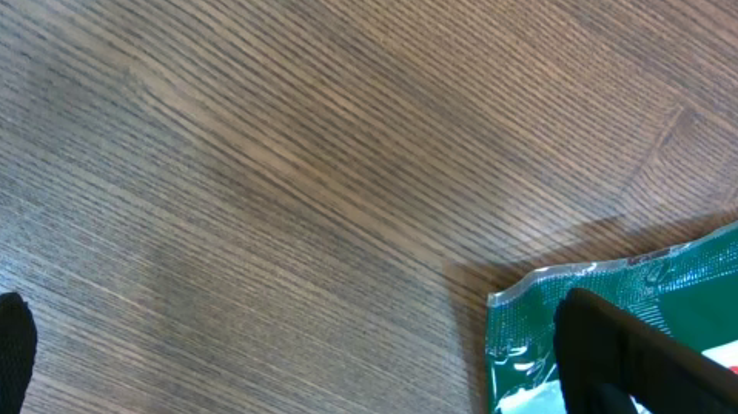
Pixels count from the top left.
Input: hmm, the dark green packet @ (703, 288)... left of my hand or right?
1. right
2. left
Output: 1.
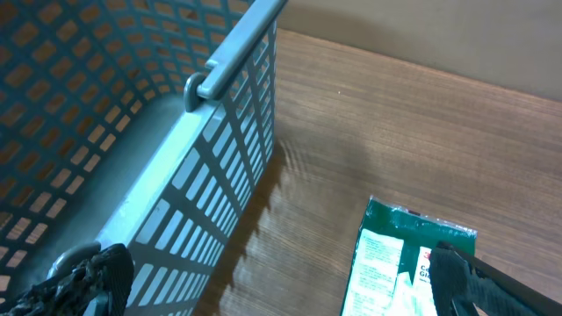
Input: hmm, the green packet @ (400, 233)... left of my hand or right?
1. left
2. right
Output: 2.
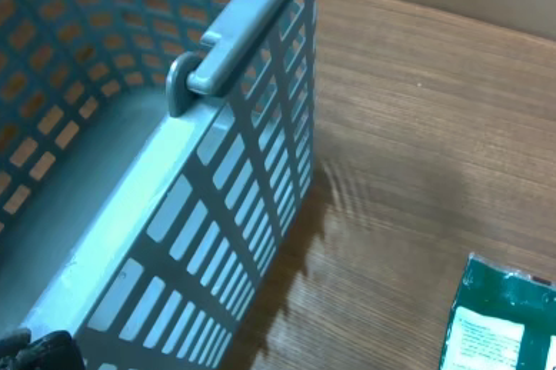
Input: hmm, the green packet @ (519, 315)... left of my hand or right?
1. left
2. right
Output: 2.
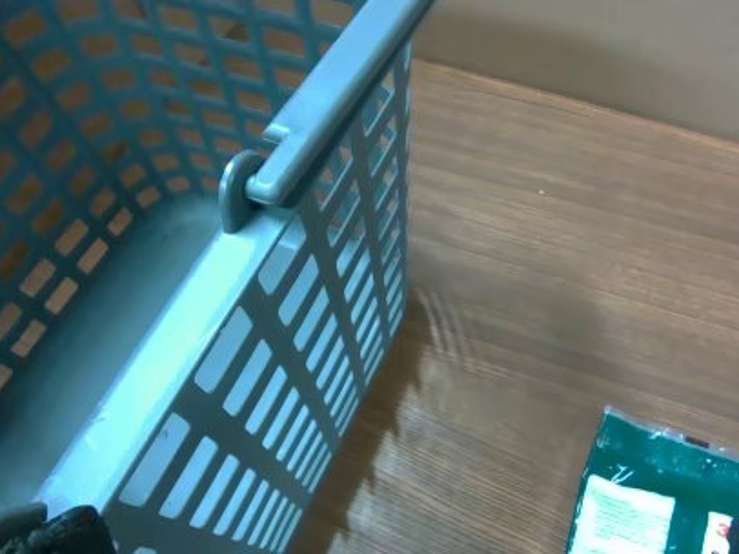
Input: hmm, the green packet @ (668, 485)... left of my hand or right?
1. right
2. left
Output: 1.
